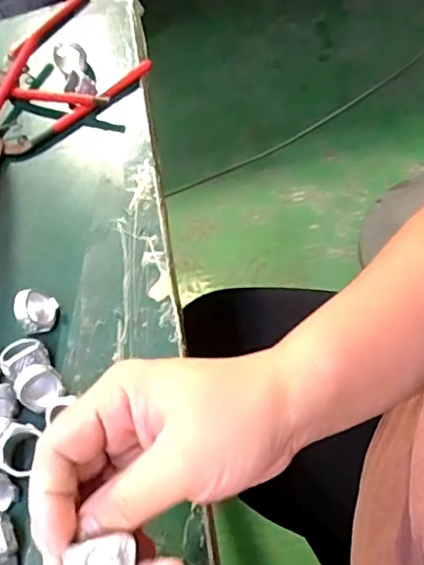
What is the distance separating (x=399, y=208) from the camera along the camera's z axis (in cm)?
124.7

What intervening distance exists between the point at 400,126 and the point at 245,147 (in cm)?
42.3

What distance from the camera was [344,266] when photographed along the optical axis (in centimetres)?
122.9

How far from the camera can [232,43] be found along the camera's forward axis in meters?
1.669

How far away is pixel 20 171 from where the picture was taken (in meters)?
0.444

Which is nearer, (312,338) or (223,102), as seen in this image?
(312,338)

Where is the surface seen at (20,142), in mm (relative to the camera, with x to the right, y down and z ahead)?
(-150, -110, 453)

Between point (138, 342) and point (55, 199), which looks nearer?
point (138, 342)

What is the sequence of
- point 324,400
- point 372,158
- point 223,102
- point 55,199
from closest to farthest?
point 324,400
point 55,199
point 372,158
point 223,102

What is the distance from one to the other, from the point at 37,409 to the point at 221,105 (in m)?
1.370

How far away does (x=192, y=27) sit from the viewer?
1672mm

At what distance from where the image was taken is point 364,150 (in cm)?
135.7

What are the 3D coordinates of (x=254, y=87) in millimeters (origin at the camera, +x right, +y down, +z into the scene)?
(121, -546, 1565)

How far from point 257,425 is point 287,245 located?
43.86 inches

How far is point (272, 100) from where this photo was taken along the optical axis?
1.563 metres

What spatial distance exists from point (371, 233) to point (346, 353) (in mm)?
1026

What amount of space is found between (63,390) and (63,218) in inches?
5.87

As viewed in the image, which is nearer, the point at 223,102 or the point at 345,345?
the point at 345,345

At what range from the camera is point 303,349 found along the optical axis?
24.8cm

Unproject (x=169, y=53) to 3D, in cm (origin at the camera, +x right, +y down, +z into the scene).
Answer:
(-12.7, -70.3, 173.5)

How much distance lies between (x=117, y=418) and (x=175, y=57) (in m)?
1.688

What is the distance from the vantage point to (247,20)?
1.632 meters

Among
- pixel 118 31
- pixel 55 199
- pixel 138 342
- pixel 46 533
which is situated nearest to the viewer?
pixel 46 533
